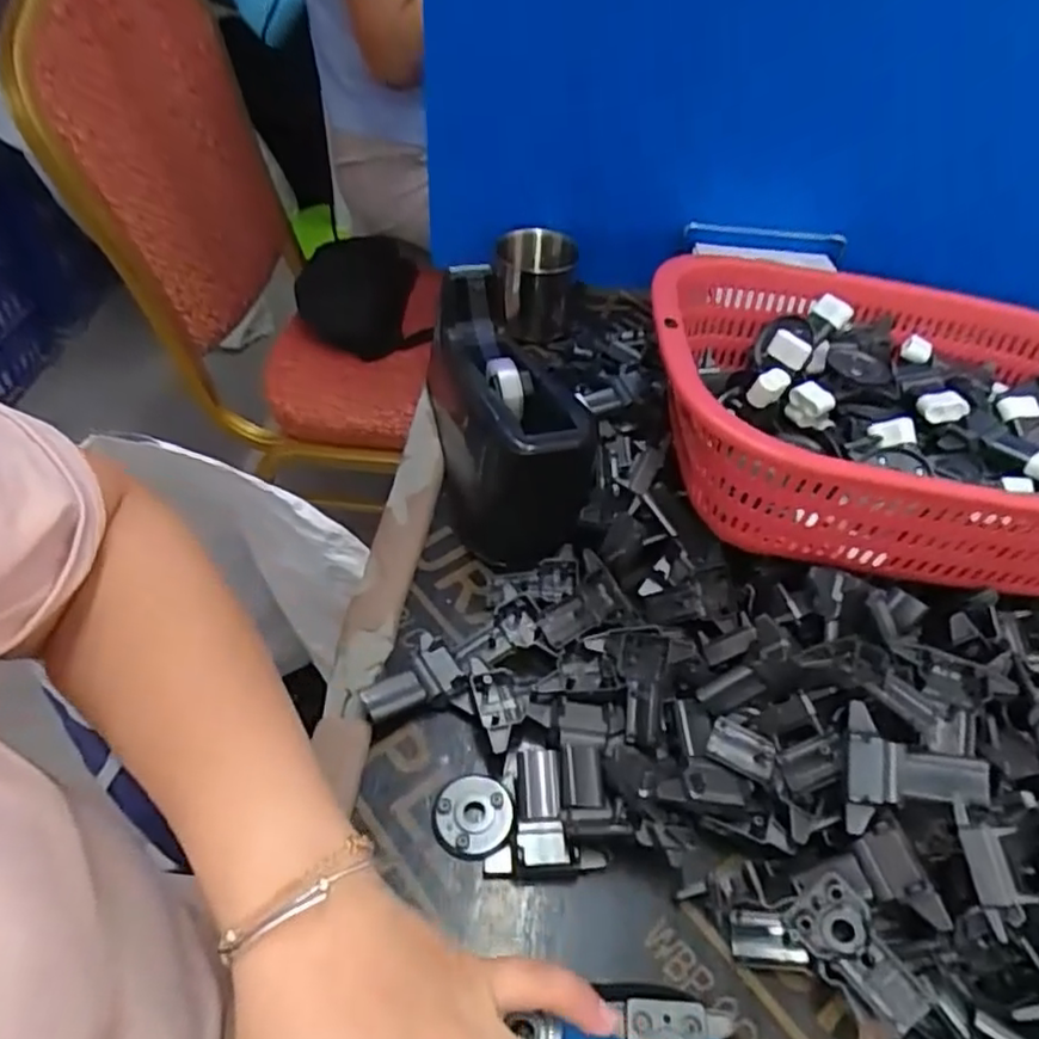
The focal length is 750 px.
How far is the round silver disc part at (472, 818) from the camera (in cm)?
38.4
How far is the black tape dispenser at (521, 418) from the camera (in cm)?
51.0
